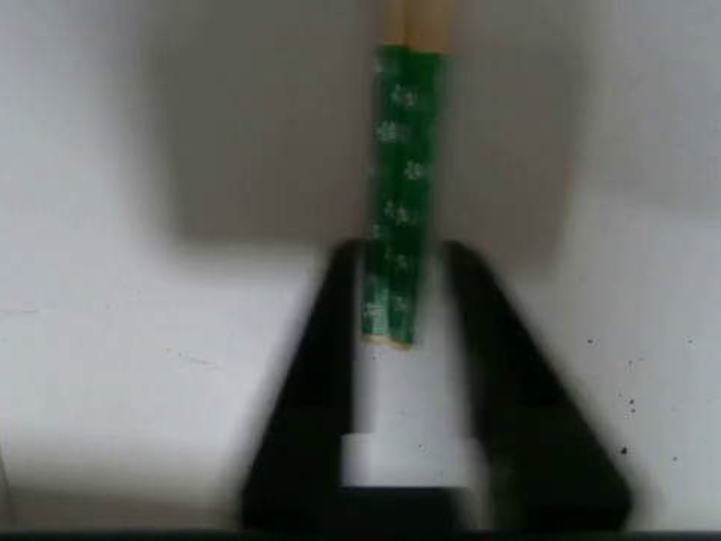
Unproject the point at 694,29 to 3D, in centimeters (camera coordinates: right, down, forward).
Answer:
(7.6, -5.5, 10.9)

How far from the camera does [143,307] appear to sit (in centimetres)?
14.5

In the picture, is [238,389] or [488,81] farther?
[238,389]

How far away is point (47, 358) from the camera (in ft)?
0.481

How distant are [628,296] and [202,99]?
12.9 centimetres

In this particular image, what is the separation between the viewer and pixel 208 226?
0.442 ft

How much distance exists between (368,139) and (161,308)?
79mm

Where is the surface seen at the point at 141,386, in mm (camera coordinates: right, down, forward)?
(-68, 36, 153)

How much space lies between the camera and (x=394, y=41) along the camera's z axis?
0.354ft

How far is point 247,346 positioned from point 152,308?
0.030 metres

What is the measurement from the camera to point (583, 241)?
0.134 meters

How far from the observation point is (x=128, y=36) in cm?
11.6

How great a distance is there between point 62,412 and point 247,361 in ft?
0.199

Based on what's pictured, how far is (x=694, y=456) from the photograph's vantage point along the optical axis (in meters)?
0.160

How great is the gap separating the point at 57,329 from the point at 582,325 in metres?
0.154

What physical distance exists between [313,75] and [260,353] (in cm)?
8.3

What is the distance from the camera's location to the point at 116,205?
13.3cm

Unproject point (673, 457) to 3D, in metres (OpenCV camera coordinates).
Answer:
(0.104, 0.062, 0.160)

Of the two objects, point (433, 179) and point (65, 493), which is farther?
point (65, 493)

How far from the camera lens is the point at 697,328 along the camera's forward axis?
146 millimetres
